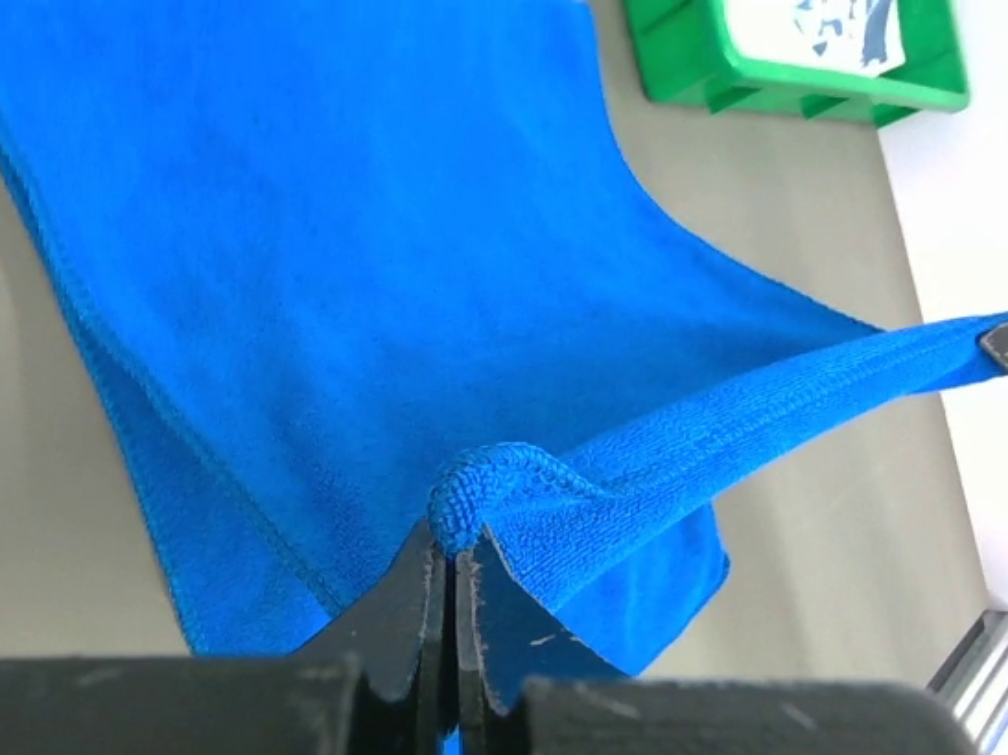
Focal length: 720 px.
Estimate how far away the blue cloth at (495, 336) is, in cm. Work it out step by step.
Actual span ≈ 33.2 cm
Edge pixels: (74, 336), (975, 336)
Span in pixels = 975 − 74 = 901 px
Depth = focal length × actual span / span in pixels = 720 × 33.2 / 901 = 26.5 cm
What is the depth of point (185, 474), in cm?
24.3
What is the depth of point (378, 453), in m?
0.270
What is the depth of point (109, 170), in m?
0.236
